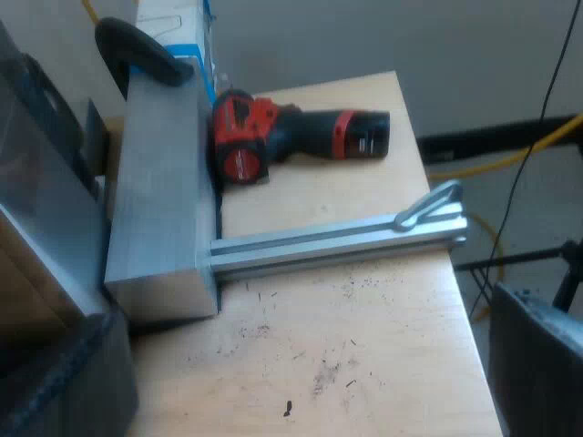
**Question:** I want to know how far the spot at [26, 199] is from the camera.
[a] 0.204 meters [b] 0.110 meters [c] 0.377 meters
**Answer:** [c]

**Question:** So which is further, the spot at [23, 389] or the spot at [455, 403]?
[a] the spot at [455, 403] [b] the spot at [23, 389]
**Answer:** [a]

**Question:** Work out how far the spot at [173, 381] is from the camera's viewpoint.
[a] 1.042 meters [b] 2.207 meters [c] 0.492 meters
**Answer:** [c]

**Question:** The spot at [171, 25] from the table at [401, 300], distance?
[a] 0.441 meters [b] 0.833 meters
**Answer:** [a]

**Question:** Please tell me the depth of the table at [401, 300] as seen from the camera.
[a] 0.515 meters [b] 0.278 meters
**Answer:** [a]

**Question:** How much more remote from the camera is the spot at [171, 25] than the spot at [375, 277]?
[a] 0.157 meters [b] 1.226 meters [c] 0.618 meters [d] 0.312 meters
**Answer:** [a]

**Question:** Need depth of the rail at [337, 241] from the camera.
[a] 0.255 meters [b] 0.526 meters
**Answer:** [b]

